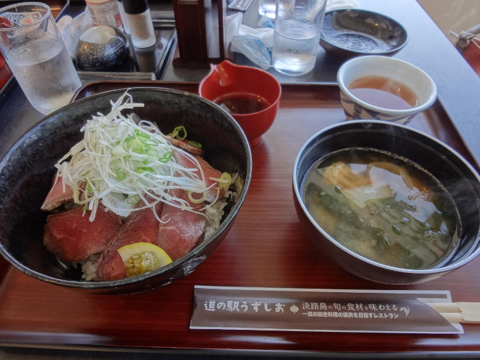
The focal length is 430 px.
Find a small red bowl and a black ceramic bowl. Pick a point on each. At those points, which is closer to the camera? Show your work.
Small red bowl: pixel (244, 87), depth ≈ 36.0 cm
Black ceramic bowl: pixel (361, 33), depth ≈ 46.4 cm
Compare the depths: 36.0 < 46.4
Closer to the camera: small red bowl
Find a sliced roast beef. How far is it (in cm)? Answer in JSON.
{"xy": [127, 236], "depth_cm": 26.1}
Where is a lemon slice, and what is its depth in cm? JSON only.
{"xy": [142, 258], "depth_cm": 24.3}
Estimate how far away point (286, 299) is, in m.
0.250
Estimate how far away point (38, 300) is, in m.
0.255
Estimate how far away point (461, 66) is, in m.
0.447
